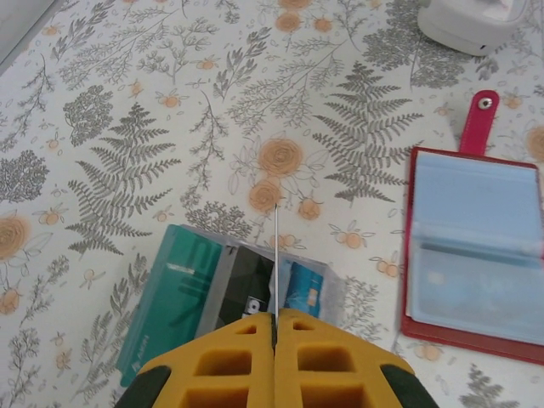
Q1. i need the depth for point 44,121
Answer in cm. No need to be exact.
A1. 34 cm.

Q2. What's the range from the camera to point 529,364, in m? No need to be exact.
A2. 0.23 m.

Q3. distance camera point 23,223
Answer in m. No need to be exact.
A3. 0.29 m.

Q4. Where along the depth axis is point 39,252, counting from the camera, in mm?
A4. 283 mm.

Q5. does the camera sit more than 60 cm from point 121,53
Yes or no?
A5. No.

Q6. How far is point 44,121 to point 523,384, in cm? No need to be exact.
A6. 46 cm.

